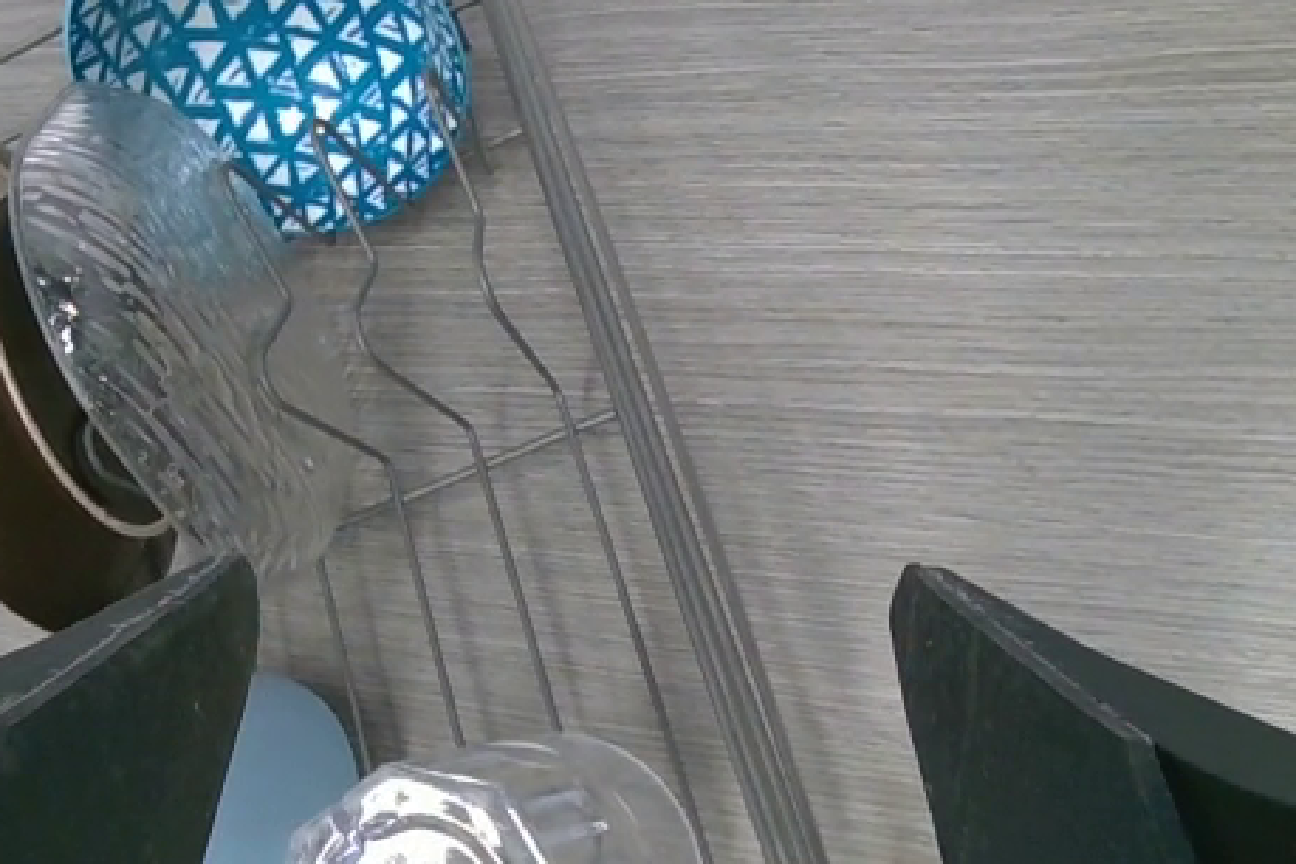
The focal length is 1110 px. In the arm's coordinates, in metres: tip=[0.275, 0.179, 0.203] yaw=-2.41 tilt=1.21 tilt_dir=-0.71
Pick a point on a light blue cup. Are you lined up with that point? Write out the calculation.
Light blue cup: pixel (292, 766)
Spot straight below the gripper: (775, 709)
Error right in the image ~ -0.134 m
Error up in the image ~ -0.017 m
Image right, in the arm's axes = (cos(yaw), sin(yaw)) = (cos(-2.41), sin(-2.41)) = (-0.744, -0.668)
Image up, in the arm's axes = (-sin(yaw), cos(yaw)) = (0.668, -0.744)
Move = error right * image right + error up * image up = -0.134 * (-0.744, -0.668) + (-0.017) * (0.668, -0.744) = (0.088, 0.102) m
New position = tip + move = (0.275, 0.179) + (0.088, 0.102) = (0.363, 0.281) m
Length of the move = sqrt(0.088**2 + 0.102**2) = 0.135 m
Lined up (within 0.02 m)? 0.135 >= 0.02, so no
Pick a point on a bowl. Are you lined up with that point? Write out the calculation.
Bowl: pixel (255, 4)
Spot straight below the gripper: (775, 709)
Error right in the image ~ -0.127 m
Error up in the image ~ 0.195 m
Image right, in the arm's axes = (cos(yaw), sin(yaw)) = (cos(-2.41), sin(-2.41)) = (-0.744, -0.668)
Image up, in the arm's axes = (-sin(yaw), cos(yaw)) = (0.668, -0.744)
Move = error right * image right + error up * image up = -0.127 * (-0.744, -0.668) + 0.195 * (0.668, -0.744) = (0.225, -0.060) m
New position = tip + move = (0.275, 0.179) + (0.225, -0.060) = (0.500, 0.119) m
Length of the move = sqrt(0.225**2 + (-0.060)**2) = 0.233 m
Lined up (within 0.02 m)? 0.233 >= 0.02, so no
